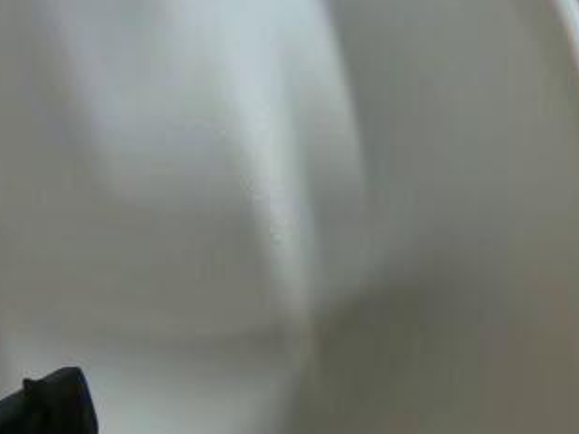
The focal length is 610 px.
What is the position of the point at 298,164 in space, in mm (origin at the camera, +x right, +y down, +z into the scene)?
(2, -11, 124)

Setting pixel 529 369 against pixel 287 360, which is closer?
pixel 529 369

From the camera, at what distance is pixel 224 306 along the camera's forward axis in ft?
0.478

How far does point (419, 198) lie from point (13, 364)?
0.123m

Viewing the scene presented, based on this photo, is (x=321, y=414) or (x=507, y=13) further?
(x=321, y=414)

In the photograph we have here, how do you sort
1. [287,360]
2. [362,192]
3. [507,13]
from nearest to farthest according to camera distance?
[507,13], [362,192], [287,360]

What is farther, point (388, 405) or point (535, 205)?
point (388, 405)

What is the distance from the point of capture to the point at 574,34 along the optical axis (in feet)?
0.305

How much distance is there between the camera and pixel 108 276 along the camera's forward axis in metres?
0.154

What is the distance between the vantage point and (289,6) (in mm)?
110

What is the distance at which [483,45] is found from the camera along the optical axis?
3.93 inches

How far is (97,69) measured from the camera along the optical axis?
0.131 m

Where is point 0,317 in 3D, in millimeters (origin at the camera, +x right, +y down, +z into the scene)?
(-74, 26, 172)

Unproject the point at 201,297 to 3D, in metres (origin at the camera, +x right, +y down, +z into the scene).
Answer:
(-0.020, 0.018, 0.147)

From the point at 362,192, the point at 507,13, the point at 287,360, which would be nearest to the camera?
the point at 507,13

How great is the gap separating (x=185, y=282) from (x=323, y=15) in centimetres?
7.1

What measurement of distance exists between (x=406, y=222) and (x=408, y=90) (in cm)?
2.7

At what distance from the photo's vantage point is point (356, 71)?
11.1 centimetres

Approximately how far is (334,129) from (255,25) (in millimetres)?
25

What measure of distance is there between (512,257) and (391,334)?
33 millimetres

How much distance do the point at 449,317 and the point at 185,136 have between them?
0.220 ft

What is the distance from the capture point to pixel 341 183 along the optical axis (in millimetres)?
123

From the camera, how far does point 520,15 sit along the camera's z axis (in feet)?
0.312
